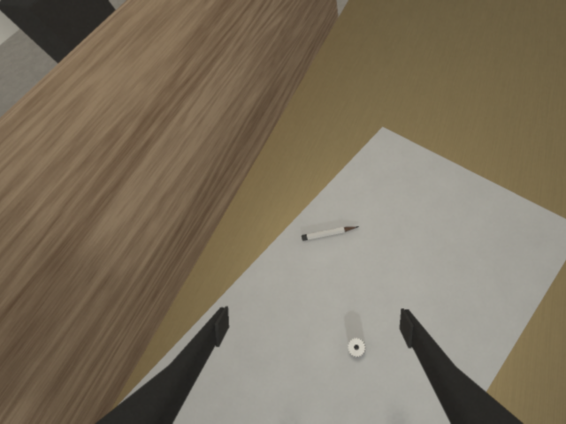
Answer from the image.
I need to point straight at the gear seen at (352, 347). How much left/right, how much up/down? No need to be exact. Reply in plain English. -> Translate 4cm to the right and 15cm down.
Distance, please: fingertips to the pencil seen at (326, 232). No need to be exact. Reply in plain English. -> Roughly 30cm.
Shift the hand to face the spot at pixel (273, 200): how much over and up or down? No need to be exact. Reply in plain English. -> 8cm to the left and 0cm up should do it.
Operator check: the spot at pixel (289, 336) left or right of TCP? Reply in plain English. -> Confirmed: left.
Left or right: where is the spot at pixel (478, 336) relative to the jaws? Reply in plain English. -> The spot at pixel (478, 336)? right.
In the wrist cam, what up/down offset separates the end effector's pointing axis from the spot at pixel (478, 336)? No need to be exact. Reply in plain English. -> Target offset 14cm down.
